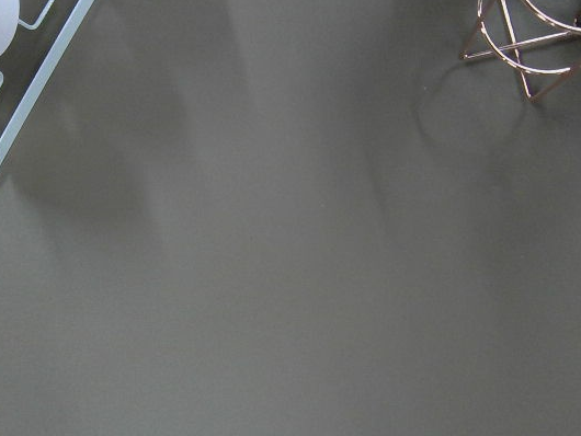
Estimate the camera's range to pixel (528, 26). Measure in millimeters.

I'd estimate 392 millimeters.

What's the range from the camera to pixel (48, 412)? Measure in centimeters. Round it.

It's roughly 39 centimeters from the lens.

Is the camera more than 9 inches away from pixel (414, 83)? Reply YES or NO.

YES.

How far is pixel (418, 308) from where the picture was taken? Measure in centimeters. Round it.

The camera is 38 centimeters from pixel (418, 308).

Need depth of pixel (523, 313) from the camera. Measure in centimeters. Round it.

Pixel (523, 313) sits about 37 centimeters away.

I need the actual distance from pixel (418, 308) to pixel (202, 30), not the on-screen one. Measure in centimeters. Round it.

Estimated: 28 centimeters.

